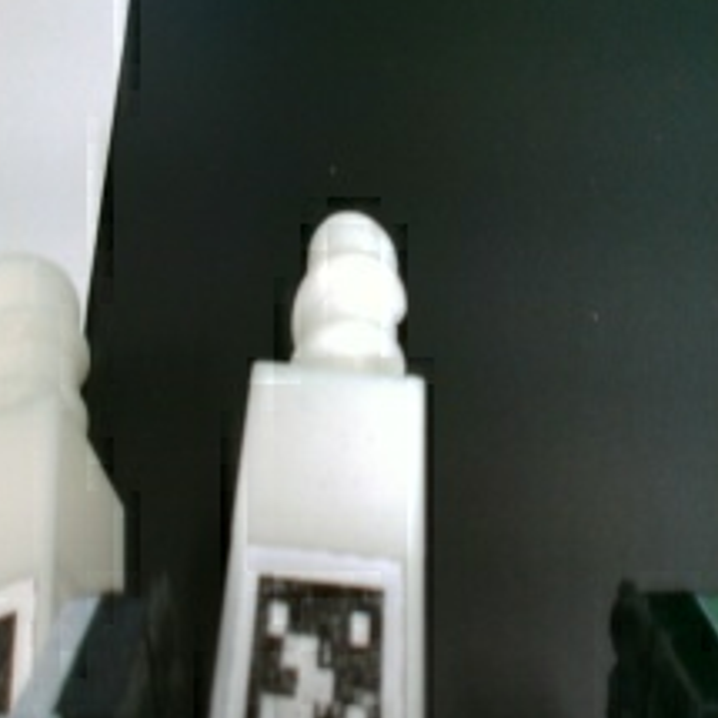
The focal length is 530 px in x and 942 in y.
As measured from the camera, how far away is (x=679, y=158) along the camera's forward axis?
0.151 m

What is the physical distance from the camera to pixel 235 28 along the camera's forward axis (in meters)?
0.172

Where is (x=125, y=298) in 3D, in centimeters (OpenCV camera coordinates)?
(-6.1, -0.9, 13.9)

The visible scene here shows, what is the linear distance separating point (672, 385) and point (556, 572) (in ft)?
0.139

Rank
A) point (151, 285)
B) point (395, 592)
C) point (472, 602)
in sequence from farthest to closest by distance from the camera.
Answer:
point (151, 285)
point (472, 602)
point (395, 592)

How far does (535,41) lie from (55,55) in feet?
0.503

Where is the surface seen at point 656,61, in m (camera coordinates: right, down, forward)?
(0.092, -0.052, 0.163)

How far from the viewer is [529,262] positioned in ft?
0.460

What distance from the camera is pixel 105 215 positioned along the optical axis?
0.486 feet

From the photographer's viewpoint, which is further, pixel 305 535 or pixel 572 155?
pixel 572 155

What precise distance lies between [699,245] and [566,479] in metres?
0.058

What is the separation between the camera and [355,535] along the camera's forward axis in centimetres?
8.5

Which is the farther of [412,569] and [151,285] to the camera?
[151,285]

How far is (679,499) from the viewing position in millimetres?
119

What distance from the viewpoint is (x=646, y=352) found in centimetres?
13.1

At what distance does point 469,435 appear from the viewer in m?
0.125

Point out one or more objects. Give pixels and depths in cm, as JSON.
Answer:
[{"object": "white leg", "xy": [332, 519], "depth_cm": 8.7}]

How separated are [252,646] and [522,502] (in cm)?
6.6
